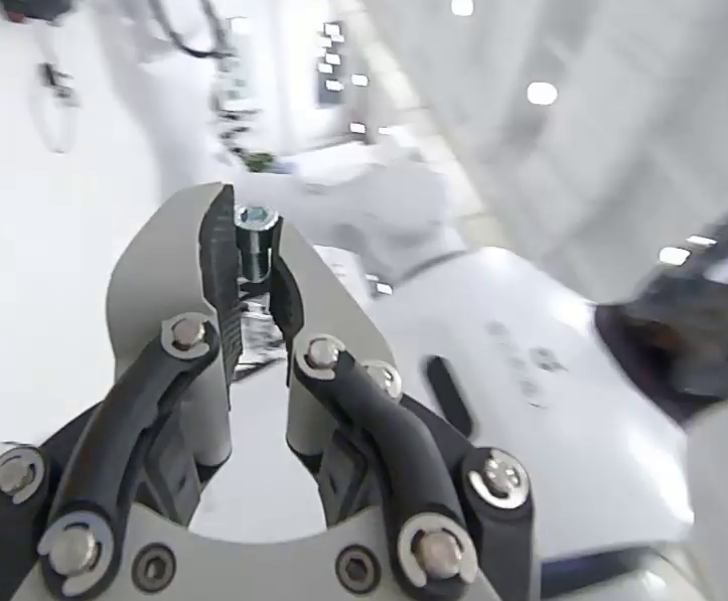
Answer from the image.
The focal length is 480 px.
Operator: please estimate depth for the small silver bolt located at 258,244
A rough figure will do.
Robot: 0.13 meters
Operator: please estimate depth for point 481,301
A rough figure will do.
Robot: 0.46 meters
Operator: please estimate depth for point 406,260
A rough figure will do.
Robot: 0.57 meters
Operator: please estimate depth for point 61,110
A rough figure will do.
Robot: 2.31 meters
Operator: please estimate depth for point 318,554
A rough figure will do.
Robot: 0.07 meters
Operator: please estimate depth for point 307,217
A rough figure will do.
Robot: 0.60 meters
